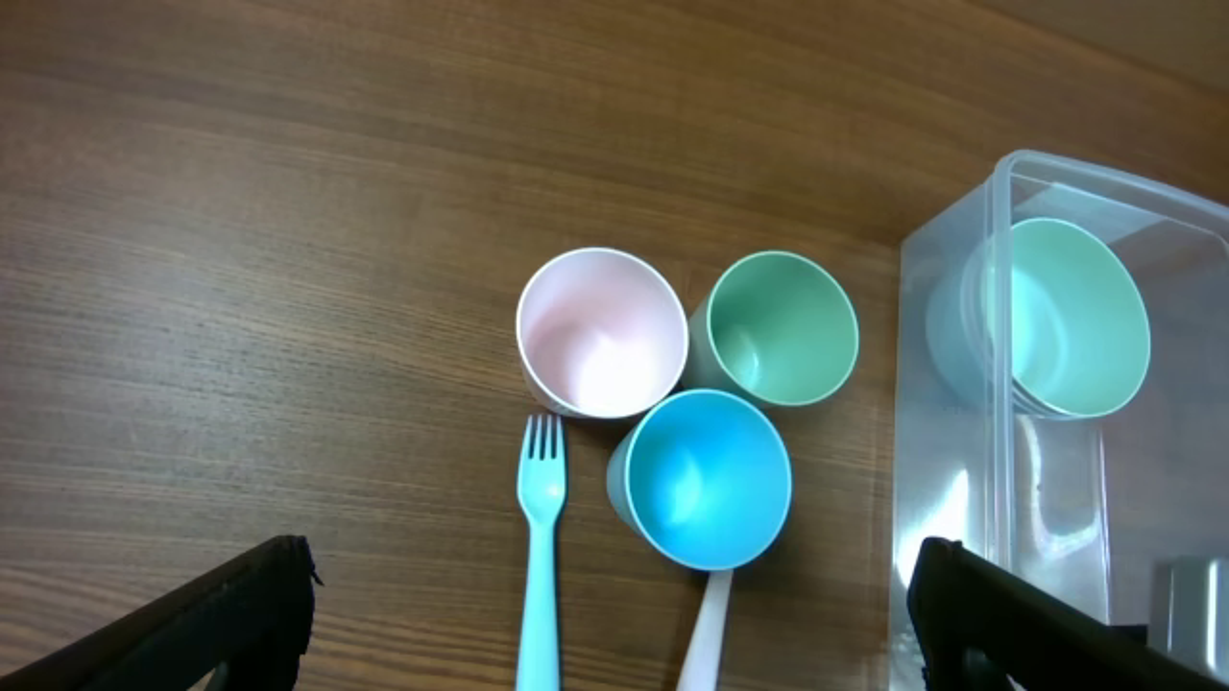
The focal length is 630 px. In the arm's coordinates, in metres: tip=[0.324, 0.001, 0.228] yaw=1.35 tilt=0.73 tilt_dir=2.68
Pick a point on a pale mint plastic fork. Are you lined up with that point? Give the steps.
Pale mint plastic fork: pixel (544, 469)
Where the gripper would land, going straight down: (513, 523)
Gap right in the picture: about 0.014 m
Gap up in the picture: about 0.028 m
Picture right, in the arm's axes = (cos(yaw), sin(yaw)) = (cos(1.35), sin(1.35)) = (0.219, 0.976)
Picture up, in the arm's axes = (-sin(yaw), cos(yaw)) = (-0.976, 0.219)
Move = gap right * picture right + gap up * picture up = 0.014 * (0.219, 0.976) + 0.028 * (-0.976, 0.219) = (-0.024, 0.020) m
Target = tip + move = (0.324, 0.001) + (-0.024, 0.020) = (0.300, 0.021) m
Distance to move = sqrt((-0.024)^2 + 0.020^2) = 0.031 m
Lined up (within 0.02 m)? 0.031 >= 0.02, so no
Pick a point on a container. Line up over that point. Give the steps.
Container: pixel (1085, 498)
Where the gripper would land, going straight down: (513, 523)
Gap right in the picture: about 0.374 m
Gap up in the picture: about 0.017 m
Picture right, in the arm's axes = (cos(yaw), sin(yaw)) = (cos(1.35), sin(1.35)) = (0.219, 0.976)
Picture up, in the arm's axes = (-sin(yaw), cos(yaw)) = (-0.976, 0.219)
Move = gap right * picture right + gap up * picture up = 0.374 * (0.219, 0.976) + 0.017 * (-0.976, 0.219) = (0.065, 0.369) m
Target = tip + move = (0.324, 0.001) + (0.065, 0.369) = (0.389, 0.370) m
Distance to move = sqrt(0.065^2 + 0.369^2) = 0.375 m
Lined up to begin with (within 0.02 m)? 0.375 >= 0.02, so no
